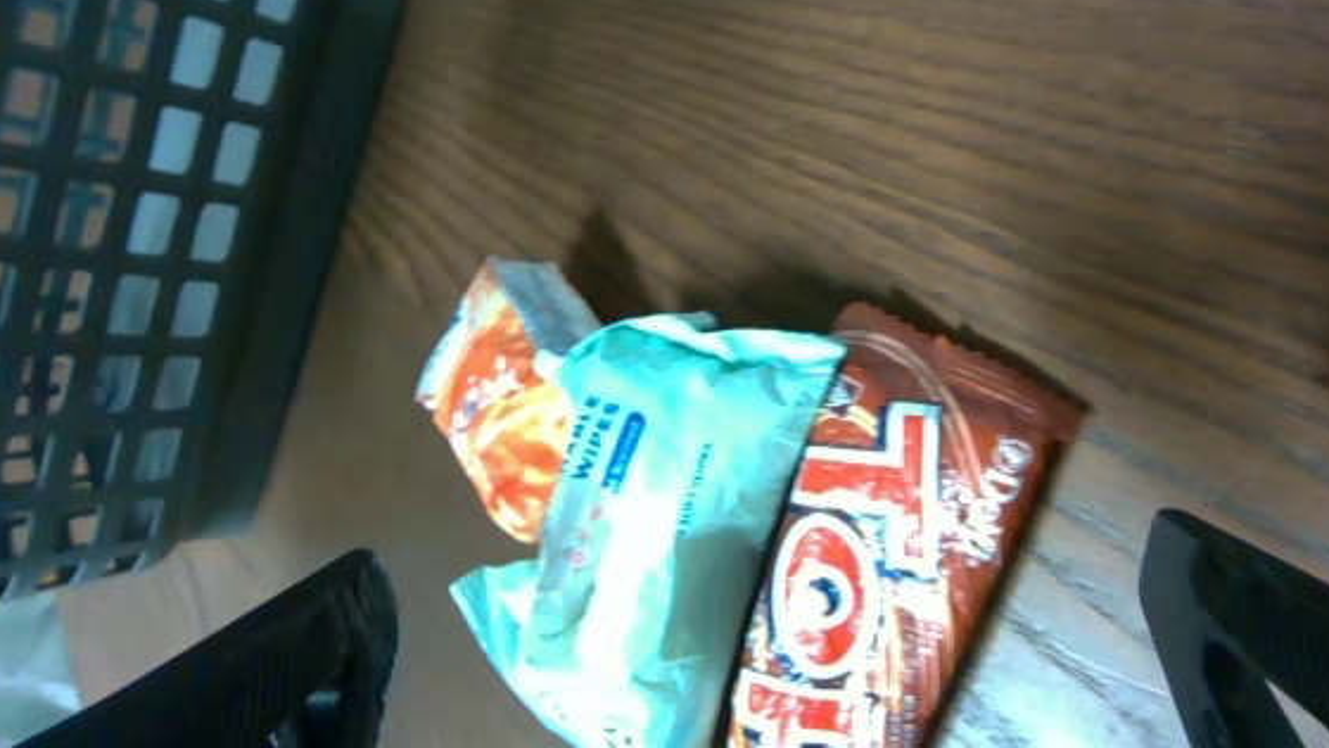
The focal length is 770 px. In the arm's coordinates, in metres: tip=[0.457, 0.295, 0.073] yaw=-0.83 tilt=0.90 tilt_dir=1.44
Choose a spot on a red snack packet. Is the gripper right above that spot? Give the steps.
Red snack packet: at (938, 435)
Going straight down, the gripper lands at: (961, 564)
Offset right in the image ≈ -0.002 m
Offset up in the image ≈ 0.025 m
Image right, in the arm's axes = (cos(yaw), sin(yaw)) = (cos(-0.83), sin(-0.83)) = (0.675, -0.738)
Image up, in the arm's axes = (-sin(yaw), cos(yaw)) = (0.738, 0.675)
Move = offset right × image right + offset up × image up = -0.002 × (0.675, -0.738) + 0.025 × (0.738, 0.675) = (0.017, 0.018) m
New position = tip + move = (0.457, 0.295) + (0.017, 0.018) = (0.474, 0.313) m
Distance to move = √(0.017² + 0.018²) = 0.025 m
Lined up (within 0.02 m)? 0.025 ≥ 0.02, so no
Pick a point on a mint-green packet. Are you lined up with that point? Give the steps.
Mint-green packet: at (606, 618)
Going straight down, the gripper lands at: (961, 564)
Offset right in the image ≈ -0.072 m
Offset up in the image ≈ -0.014 m
Image right, in the arm's axes = (cos(yaw), sin(yaw)) = (cos(-0.83), sin(-0.83)) = (0.675, -0.738)
Image up, in the arm's axes = (-sin(yaw), cos(yaw)) = (0.738, 0.675)
Move = offset right × image right + offset up × image up = -0.072 × (0.675, -0.738) + (-0.014) × (0.738, 0.675) = (-0.059, 0.044) m
New position = tip + move = (0.457, 0.295) + (-0.059, 0.044) = (0.398, 0.339) m
Distance to move = √((-0.059)² + 0.044²) = 0.074 m
Lined up (within 0.02 m)? 0.074 ≥ 0.02, so no
